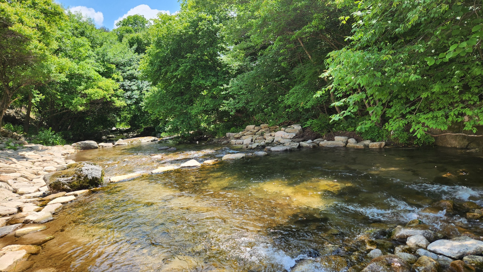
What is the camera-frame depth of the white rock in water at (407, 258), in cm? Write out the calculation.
Edge pixels: (395, 253), (415, 262)
Physical size across the line of sight ~ 28.0 cm
Size in the image = sqrt((415 - 395)**2 + (262 - 253)**2) = 22 px
Focal length ~ 220 px
Depth = focal length * physical size / size in the image = 220 * 28.0 / 22 = 280.0 cm
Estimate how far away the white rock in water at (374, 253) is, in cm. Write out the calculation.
Edge pixels: (368, 255), (381, 250)
Physical size across the line of sight ~ 19.4 cm
Size in the image = sqrt((381 - 368)**2 + (255 - 250)**2) = 14 px
Depth = focal length * physical size / size in the image = 220 * 19.4 / 14 = 304.9 cm
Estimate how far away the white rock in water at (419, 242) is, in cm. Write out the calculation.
Edge pixels: (406, 242), (429, 242)
Physical size across the line of sight ~ 33.4 cm
Size in the image = 429 - 406 = 23 px
Depth = focal length * physical size / size in the image = 220 * 33.4 / 23 = 319.5 cm
